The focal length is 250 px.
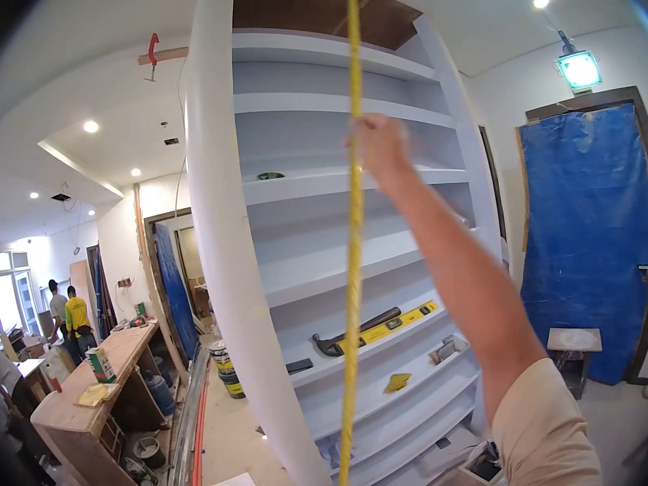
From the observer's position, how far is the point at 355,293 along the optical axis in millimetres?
302

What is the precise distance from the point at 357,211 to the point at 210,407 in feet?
8.946

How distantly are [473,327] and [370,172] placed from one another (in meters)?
0.216

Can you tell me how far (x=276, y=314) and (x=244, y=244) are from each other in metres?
0.395

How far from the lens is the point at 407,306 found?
873mm

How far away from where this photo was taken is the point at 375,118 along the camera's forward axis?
0.292m

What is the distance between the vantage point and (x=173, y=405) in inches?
70.85

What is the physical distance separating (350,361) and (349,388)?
0.133ft

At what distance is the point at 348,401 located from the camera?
28.8 cm

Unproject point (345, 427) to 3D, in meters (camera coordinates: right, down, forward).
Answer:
(0.028, 0.264, 0.285)

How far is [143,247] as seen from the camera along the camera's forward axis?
2.675 metres

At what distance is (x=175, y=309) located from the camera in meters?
3.012

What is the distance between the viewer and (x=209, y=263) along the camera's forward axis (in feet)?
1.640

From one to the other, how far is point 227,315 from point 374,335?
480mm

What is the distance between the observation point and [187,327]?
3297 millimetres

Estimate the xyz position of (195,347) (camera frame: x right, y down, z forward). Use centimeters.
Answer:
(-204.3, 163.2, 329.7)

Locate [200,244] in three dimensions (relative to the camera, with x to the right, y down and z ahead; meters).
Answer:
(-0.274, 0.003, 0.504)
